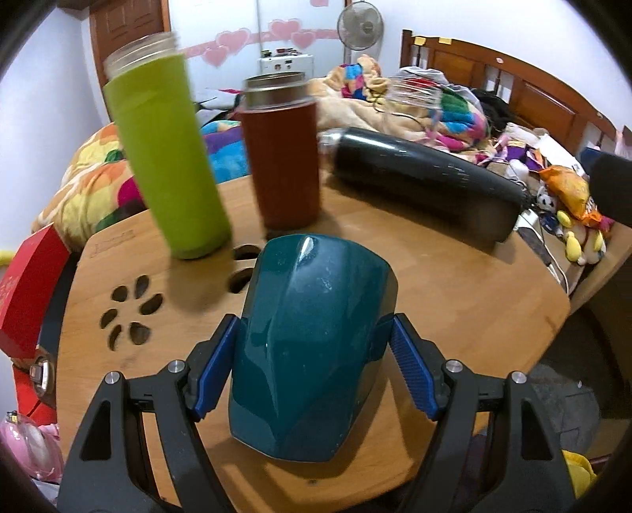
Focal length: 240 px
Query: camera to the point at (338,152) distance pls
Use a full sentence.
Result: The point at (338,152) lies at roughly 21.9 cm from the camera.
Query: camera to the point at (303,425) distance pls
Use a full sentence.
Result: The point at (303,425) lies at roughly 6.7 cm from the camera.
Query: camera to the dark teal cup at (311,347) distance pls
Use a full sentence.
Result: The dark teal cup at (311,347) lies at roughly 7.2 cm from the camera.
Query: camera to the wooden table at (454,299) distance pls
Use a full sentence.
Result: The wooden table at (454,299) lies at roughly 15.8 cm from the camera.
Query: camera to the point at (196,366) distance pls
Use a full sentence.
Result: The point at (196,366) lies at roughly 6.8 cm from the camera.
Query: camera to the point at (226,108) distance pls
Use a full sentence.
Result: The point at (226,108) lies at roughly 58.0 cm from the camera.
